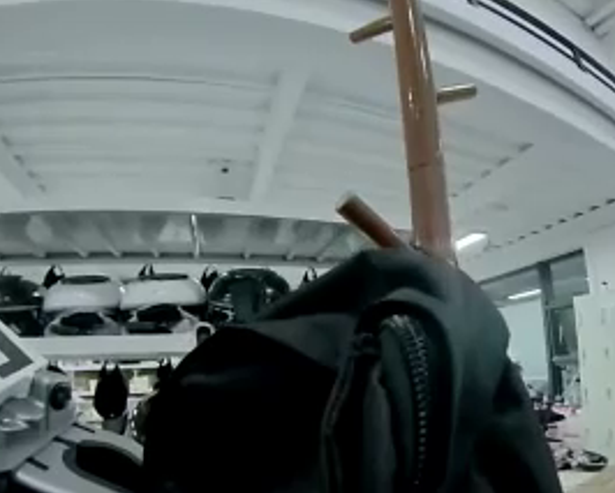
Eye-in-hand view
the depth at the pole @ (419, 63)? No need to be exact.

0.3 m

Estimate depth: pixel (202, 170).
1) 6.5 m
2) 3.1 m

2

Given pixel (260, 156) and pixel (128, 77), return the one farther from the camera.
1) pixel (260, 156)
2) pixel (128, 77)

1

Which is further into the scene, pixel (565, 211) or pixel (160, 165)?
1) pixel (160, 165)
2) pixel (565, 211)

2

what is distance between the pole @ (419, 63) and pixel (565, 211)
1) 28.2 m
2) 8.4 m
3) 15.4 m
4) 4.6 m

4

Camera-to-pixel (260, 123) range?
1) 2.5 m
2) 0.8 m
3) 1.4 m
4) 4.5 m

1

How far is pixel (260, 156) away from pixel (128, 77)?
1) 1.0 m
2) 0.4 m
3) 0.7 m

1

Depth of pixel (290, 135) from the viewer?
1) 1.5 m
2) 2.7 m

2

